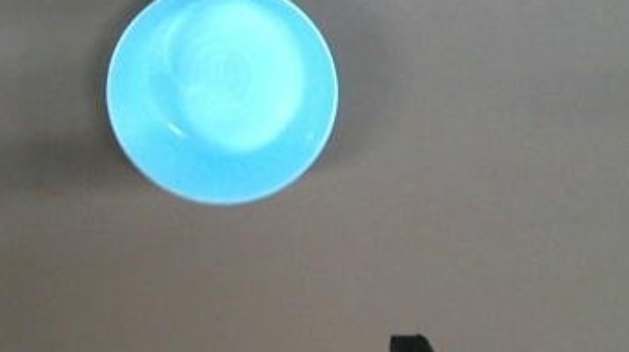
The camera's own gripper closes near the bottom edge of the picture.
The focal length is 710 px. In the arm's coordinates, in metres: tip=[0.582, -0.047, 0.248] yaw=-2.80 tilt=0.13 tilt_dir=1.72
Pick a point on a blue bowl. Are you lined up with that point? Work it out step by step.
Blue bowl: pixel (222, 82)
Going straight down, the gripper lands at: (217, 93)
Gap right in the image: about 0.003 m
Gap up in the image: about 0.006 m
Image right, in the arm's axes = (cos(yaw), sin(yaw)) = (cos(-2.80), sin(-2.80)) = (-0.942, -0.335)
Image up, in the arm's axes = (-sin(yaw), cos(yaw)) = (0.335, -0.942)
Move = gap right * image right + gap up * image up = 0.003 * (-0.942, -0.335) + 0.006 * (0.335, -0.942) = (-0.001, -0.007) m
New position = tip + move = (0.582, -0.047) + (-0.001, -0.007) = (0.581, -0.054) m
Distance to move = sqrt((-0.001)^2 + (-0.007)^2) = 0.007 m
Lined up (within 0.02 m)? 0.007 < 0.02, so yes
